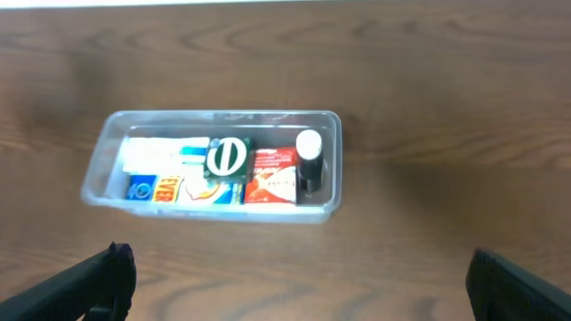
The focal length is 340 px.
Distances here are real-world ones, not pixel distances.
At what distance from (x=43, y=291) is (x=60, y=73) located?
752 mm

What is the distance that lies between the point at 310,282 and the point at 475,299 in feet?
1.212

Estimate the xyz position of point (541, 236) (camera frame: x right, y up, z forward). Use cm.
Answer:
(33.2, -9.9, 42.0)

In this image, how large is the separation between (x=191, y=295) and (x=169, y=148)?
0.203 metres

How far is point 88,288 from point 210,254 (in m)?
0.414

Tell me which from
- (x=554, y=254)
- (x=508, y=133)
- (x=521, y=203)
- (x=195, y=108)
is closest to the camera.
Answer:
(x=554, y=254)

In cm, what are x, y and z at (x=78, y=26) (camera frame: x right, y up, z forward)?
(-44.3, 28.8, 72.7)

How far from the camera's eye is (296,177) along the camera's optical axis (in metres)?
0.465

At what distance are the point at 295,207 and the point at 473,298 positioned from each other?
31.5 centimetres

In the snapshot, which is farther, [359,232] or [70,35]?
[70,35]

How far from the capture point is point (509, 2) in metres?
0.587

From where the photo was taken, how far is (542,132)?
1.567 ft

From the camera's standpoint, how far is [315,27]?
0.627 m

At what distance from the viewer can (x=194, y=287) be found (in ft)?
1.510

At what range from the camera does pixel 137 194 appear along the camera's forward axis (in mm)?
487

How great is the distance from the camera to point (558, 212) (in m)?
0.429

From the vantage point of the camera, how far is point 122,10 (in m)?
0.728

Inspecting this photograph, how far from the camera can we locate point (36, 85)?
0.670m

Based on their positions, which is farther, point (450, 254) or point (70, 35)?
point (70, 35)

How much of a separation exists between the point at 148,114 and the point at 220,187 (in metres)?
0.141

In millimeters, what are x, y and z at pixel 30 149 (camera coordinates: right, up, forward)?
(-445, 20, 604)

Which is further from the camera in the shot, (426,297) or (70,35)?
(70,35)

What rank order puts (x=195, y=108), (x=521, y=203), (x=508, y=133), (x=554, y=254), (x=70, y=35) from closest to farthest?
(x=554, y=254)
(x=521, y=203)
(x=508, y=133)
(x=195, y=108)
(x=70, y=35)
